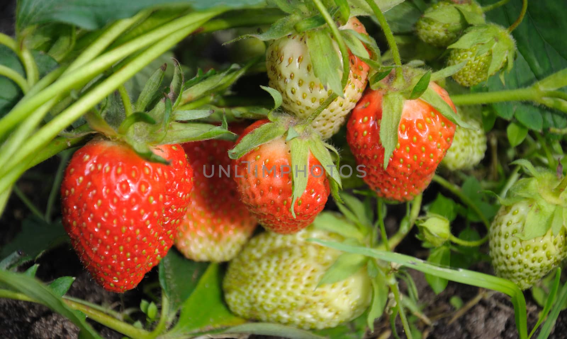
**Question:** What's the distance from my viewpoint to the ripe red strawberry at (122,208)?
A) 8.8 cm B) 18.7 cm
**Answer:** B)

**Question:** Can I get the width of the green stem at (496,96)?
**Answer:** 0.3 cm

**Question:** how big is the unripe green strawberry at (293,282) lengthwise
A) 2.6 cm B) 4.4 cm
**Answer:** B)

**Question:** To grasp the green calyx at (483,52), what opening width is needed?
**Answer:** 1.9 cm

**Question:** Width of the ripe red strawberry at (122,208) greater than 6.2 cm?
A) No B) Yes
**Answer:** A)

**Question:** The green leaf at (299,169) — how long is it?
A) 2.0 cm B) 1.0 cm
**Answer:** A)

